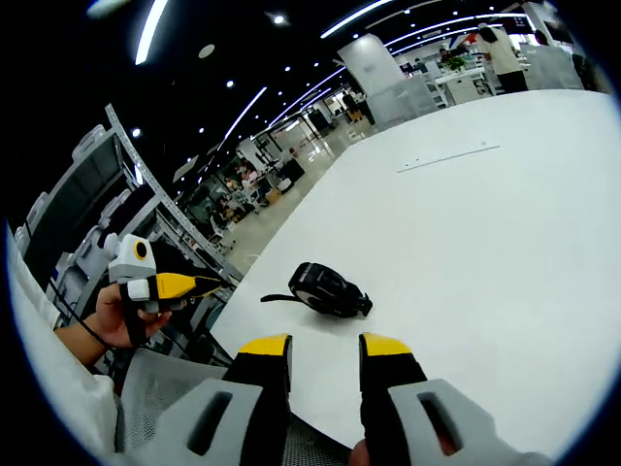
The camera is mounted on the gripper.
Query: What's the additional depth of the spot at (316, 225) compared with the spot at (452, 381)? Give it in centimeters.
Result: 44.6 cm.
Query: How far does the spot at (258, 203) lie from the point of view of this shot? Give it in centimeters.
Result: 506.3 cm.
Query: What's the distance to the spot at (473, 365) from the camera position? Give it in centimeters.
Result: 12.9 cm.
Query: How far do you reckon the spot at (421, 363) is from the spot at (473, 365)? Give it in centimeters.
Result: 5.8 cm.
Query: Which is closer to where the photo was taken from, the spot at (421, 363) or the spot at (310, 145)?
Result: The spot at (421, 363).
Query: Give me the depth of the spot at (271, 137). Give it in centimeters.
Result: 528.2 cm.
